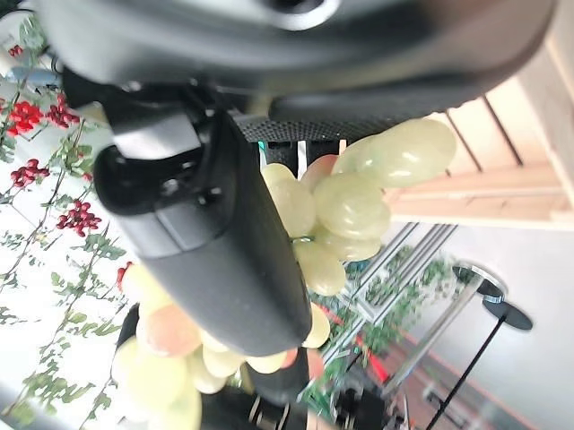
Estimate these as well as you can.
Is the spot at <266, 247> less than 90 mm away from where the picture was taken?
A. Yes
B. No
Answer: A.
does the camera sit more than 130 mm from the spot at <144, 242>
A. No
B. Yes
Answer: A.
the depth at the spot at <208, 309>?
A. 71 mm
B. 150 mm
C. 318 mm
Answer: A.
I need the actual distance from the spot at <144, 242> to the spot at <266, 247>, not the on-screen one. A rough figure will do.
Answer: 28 mm.
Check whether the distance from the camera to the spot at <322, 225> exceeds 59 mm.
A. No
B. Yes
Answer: B.
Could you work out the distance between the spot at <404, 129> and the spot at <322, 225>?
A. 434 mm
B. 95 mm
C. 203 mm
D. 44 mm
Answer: D.
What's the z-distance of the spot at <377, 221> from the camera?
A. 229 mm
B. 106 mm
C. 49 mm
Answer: B.
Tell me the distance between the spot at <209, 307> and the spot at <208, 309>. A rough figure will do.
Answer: 1 mm.
